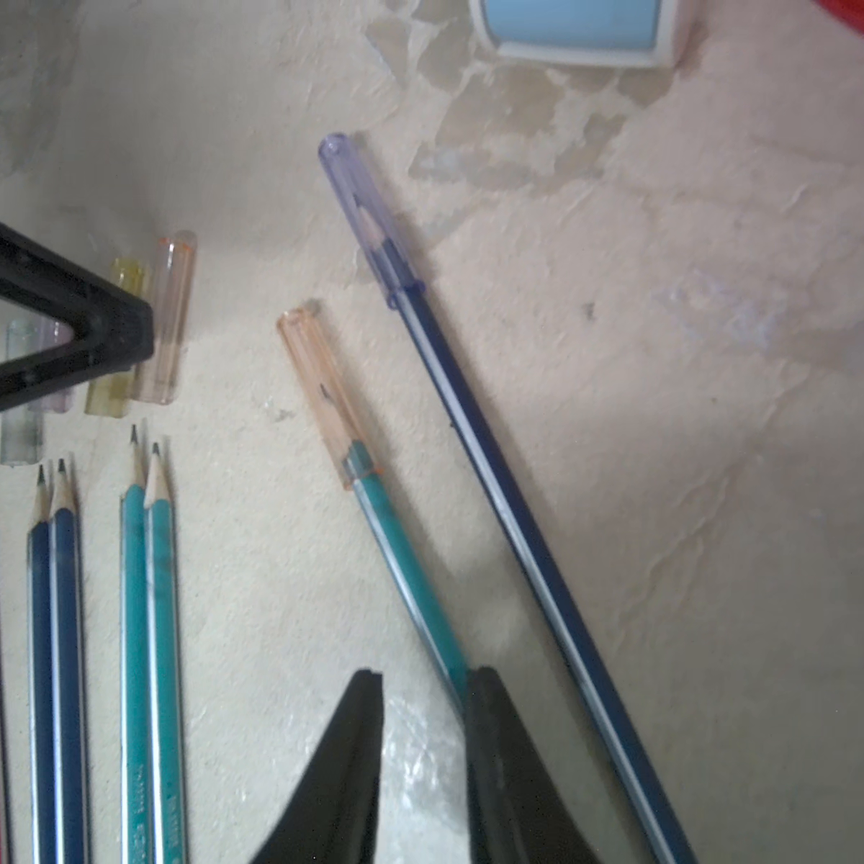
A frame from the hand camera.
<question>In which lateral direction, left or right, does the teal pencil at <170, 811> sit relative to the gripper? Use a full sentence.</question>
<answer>To reach the teal pencil at <170, 811>, the hand has to go left.</answer>
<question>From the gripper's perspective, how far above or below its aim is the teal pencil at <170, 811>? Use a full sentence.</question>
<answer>To line the gripper up with the teal pencil at <170, 811> in its own frame, it must move 5.8 cm down.</answer>
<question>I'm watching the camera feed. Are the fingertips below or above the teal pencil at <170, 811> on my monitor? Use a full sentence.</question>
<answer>In the photo, the fingertips are above the teal pencil at <170, 811>.</answer>
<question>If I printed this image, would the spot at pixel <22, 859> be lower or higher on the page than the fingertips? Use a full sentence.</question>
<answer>In the image, the spot at pixel <22, 859> appears lower than the fingertips.</answer>
